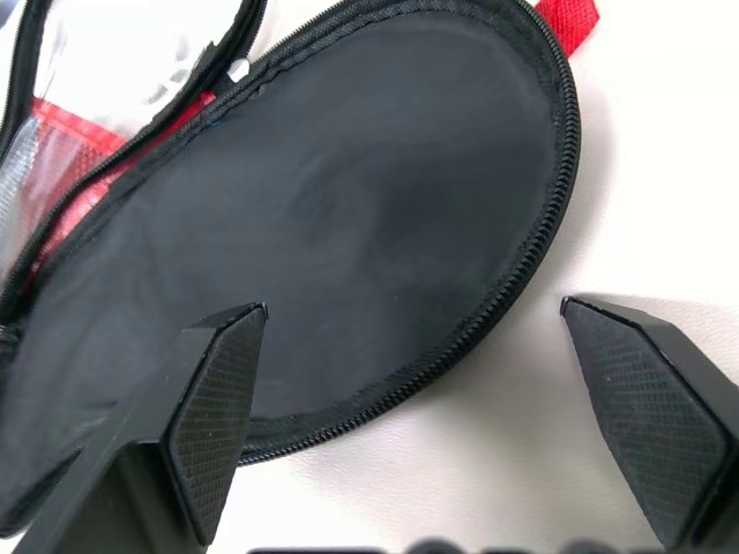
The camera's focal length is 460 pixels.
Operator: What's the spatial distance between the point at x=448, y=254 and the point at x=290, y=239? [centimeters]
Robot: about 5.2cm
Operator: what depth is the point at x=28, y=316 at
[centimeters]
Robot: about 22.0cm
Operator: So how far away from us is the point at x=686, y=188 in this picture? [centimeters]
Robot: about 10.4cm
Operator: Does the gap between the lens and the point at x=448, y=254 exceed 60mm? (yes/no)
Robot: yes
